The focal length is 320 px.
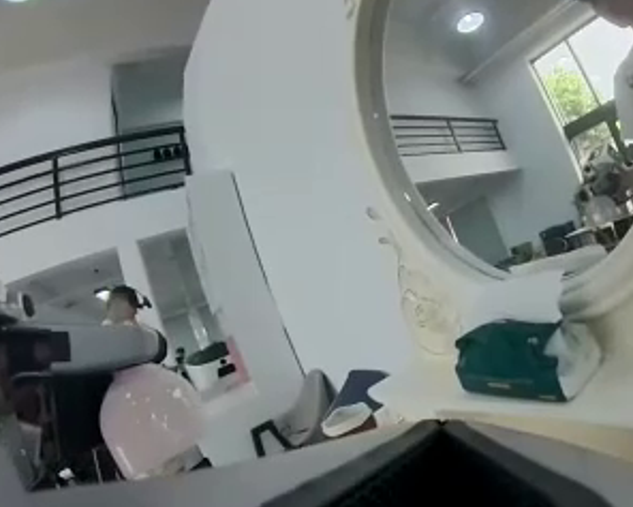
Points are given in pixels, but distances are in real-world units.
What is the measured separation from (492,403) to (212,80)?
2.125 metres

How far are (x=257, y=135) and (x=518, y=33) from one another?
3.475 ft

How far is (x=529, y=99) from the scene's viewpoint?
0.977 ft

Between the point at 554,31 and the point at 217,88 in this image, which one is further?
the point at 217,88

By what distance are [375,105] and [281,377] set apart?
55.30 inches

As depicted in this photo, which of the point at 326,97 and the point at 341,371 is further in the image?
the point at 341,371

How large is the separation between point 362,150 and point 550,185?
1.198 feet

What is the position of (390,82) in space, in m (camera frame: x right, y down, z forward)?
(0.111, -0.300, 0.522)

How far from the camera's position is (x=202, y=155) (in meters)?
2.689

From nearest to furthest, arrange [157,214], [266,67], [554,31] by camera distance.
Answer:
[554,31] → [266,67] → [157,214]

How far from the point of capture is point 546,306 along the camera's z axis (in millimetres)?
251

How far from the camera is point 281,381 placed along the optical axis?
1609mm

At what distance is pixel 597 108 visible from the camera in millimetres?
223

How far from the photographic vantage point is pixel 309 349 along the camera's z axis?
1.417 m

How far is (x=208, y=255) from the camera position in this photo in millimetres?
1690

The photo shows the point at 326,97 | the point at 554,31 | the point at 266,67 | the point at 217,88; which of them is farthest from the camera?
the point at 217,88

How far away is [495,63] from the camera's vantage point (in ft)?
1.075

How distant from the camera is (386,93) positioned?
0.537m

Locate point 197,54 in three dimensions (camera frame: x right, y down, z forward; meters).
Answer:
(-0.965, -1.430, 2.321)

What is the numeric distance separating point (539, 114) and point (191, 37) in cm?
534.1

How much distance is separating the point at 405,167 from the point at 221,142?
5.313ft

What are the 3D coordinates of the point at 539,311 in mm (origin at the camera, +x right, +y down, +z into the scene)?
(212, 59, 258)
